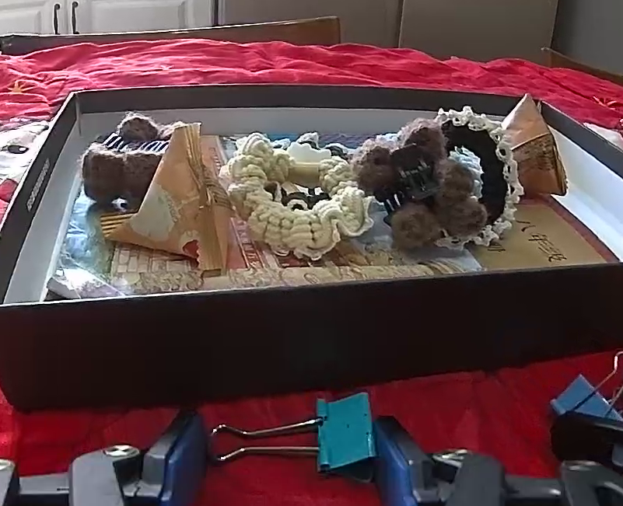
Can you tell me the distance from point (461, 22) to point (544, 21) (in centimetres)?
26.2

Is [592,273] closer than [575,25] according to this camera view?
Yes

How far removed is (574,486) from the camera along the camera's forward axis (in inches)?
3.33

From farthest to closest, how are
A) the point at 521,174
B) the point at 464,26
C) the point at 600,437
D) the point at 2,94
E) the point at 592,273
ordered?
1. the point at 464,26
2. the point at 2,94
3. the point at 521,174
4. the point at 592,273
5. the point at 600,437

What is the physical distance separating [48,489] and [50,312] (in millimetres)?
66

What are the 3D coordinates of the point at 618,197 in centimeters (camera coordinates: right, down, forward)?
(18.7, -3.6, 31.6)

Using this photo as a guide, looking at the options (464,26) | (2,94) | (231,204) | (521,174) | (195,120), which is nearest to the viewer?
(231,204)

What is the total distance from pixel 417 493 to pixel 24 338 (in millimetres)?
114

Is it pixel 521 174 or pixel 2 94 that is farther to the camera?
pixel 2 94

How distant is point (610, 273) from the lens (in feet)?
0.61

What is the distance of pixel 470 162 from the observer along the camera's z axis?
0.914 ft

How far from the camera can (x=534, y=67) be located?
0.65 meters

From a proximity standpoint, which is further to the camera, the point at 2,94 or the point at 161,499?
the point at 2,94

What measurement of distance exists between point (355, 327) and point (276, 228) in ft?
0.25

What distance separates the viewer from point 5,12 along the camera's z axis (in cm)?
150.0

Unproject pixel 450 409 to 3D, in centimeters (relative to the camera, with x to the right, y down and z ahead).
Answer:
(4.6, 5.0, 18.0)

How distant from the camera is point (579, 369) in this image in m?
0.20

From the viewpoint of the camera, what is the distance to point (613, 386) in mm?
189

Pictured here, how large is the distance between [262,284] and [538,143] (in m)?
0.18

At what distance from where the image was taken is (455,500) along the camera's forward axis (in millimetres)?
84

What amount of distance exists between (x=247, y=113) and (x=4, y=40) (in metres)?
0.51

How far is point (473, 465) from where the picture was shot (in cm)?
9.8

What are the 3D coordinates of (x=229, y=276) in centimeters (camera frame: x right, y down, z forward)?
(-3.2, 0.9, 22.5)
